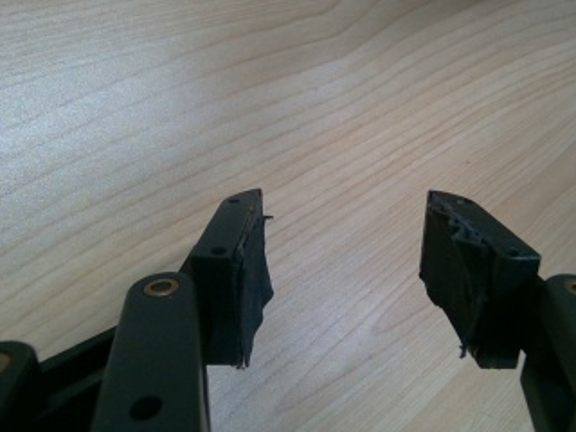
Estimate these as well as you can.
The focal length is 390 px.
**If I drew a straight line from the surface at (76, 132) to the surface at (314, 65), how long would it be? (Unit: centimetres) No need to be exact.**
9

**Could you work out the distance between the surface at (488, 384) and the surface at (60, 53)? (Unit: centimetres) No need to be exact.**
23

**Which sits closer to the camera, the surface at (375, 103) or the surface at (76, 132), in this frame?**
surface at (76, 132)

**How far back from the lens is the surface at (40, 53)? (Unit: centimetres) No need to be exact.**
11

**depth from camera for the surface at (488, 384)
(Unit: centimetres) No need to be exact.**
19

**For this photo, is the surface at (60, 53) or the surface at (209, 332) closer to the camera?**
surface at (209, 332)

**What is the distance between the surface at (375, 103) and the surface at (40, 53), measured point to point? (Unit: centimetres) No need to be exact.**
12

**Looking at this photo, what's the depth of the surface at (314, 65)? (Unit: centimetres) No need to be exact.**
15

